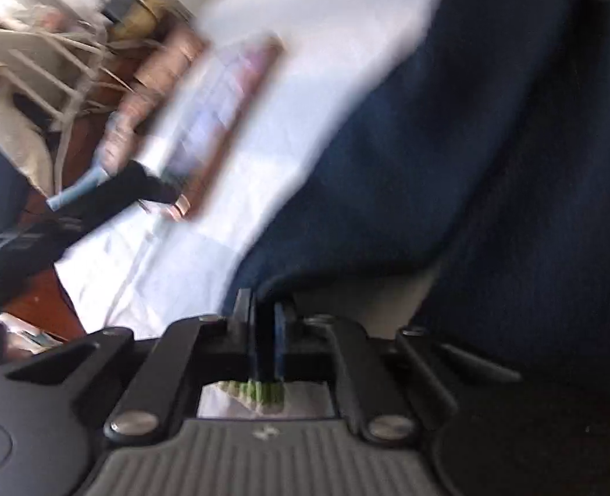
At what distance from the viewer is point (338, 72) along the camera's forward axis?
0.733ft

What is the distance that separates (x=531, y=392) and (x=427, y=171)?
0.090 meters

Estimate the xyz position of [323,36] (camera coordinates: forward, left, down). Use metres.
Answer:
(0.260, -0.014, -0.137)

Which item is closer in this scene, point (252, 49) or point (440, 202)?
point (440, 202)

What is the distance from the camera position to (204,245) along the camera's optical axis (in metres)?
0.220

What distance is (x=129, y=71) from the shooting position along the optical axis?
0.608 metres

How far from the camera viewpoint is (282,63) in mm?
279

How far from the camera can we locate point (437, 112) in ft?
0.514

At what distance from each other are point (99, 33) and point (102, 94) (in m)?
0.108

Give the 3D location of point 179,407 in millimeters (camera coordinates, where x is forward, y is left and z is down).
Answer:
(66, 20, 26)

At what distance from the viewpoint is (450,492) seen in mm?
48

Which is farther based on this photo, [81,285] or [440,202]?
[81,285]

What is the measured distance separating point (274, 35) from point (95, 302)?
24.7 cm

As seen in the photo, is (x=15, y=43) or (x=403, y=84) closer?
(x=403, y=84)

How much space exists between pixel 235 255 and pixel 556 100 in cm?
15.0

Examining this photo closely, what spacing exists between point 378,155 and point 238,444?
0.425 ft

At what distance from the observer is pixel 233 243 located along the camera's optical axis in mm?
206

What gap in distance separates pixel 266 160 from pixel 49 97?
0.566 m

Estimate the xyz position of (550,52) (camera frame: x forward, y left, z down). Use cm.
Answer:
(13.1, -9.2, -6.9)

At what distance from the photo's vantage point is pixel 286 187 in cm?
20.0

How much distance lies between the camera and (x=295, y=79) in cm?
25.2

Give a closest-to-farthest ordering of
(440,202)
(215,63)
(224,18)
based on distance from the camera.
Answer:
(440,202) → (215,63) → (224,18)

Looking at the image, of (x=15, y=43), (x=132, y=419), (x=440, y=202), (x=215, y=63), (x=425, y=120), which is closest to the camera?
(x=132, y=419)
